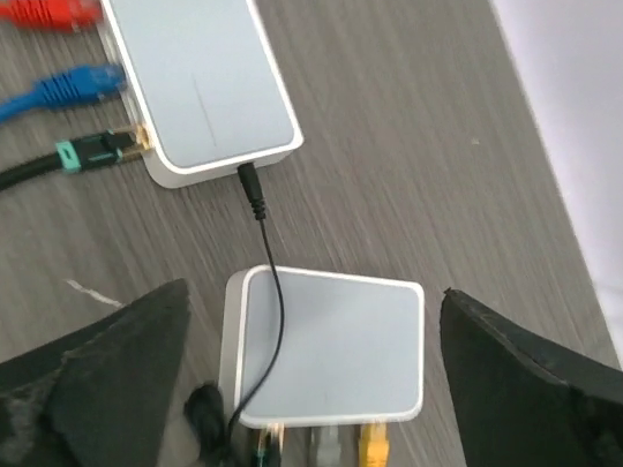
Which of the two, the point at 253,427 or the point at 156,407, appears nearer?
the point at 156,407

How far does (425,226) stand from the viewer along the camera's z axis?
30.5 centimetres

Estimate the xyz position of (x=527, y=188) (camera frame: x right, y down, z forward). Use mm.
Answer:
(157, -33, 360)

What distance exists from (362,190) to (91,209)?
143mm

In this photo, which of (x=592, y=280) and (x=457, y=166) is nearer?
(x=457, y=166)

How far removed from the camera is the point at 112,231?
217 mm

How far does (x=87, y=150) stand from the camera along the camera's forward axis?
19.9 centimetres

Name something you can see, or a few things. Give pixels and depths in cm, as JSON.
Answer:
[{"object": "white switch", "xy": [346, 355], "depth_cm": 23.5}]

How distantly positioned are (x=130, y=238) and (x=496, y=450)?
0.568 ft

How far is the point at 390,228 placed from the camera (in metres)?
0.292

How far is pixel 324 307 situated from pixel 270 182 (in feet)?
0.231

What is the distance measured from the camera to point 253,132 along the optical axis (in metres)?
0.228

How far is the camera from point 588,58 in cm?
35.2

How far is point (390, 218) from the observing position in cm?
29.3

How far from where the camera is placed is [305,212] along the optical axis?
265 millimetres

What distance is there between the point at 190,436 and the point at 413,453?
0.129 meters

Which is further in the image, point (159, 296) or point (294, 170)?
point (294, 170)

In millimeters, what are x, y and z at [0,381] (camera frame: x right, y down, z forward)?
(-48, 23, 76)
